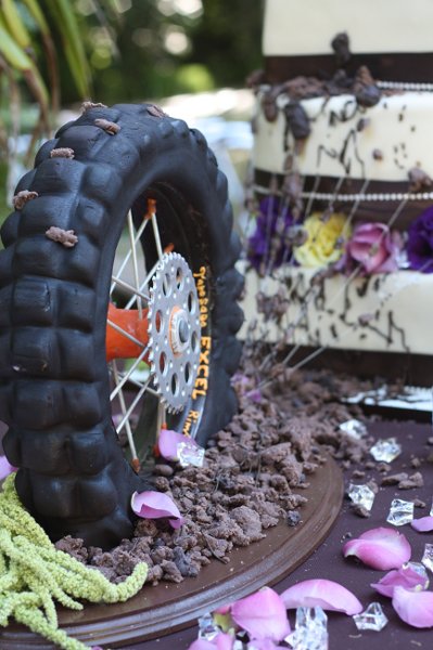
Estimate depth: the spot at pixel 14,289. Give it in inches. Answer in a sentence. The distance from the camera to the spot at pixel 14,289 is 31.5 in.
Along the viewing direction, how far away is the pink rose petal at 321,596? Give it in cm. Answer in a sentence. Seen from the camera, the pink rose petal at 321,596 lies at a depth of 81.5 cm.
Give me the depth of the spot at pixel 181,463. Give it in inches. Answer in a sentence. Relative to the camera, the spot at pixel 181,463 sits at a depth of 36.5 in.
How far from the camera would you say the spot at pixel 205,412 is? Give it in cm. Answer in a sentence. Measured from the camera, the spot at pixel 205,412 is 100.1 cm away.
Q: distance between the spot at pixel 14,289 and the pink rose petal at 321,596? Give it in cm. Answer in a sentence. A straight line from the spot at pixel 14,289 to the pink rose petal at 321,596 would be 25.5 cm long.
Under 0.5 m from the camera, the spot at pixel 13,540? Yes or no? no
